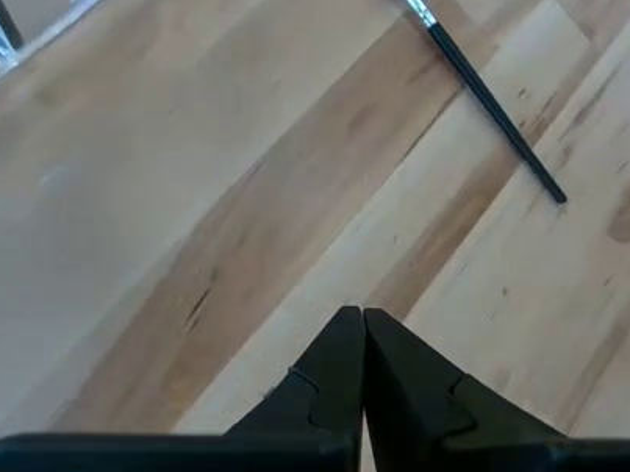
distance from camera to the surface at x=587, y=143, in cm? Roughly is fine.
25 cm.
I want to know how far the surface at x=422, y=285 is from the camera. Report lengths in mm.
It's 213 mm away.
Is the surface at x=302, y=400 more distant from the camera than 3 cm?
yes
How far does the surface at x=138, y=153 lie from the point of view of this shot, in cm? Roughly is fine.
Around 18 cm.
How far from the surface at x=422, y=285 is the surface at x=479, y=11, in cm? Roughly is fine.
That's roughly 13 cm.
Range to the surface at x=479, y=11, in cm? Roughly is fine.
24 cm.
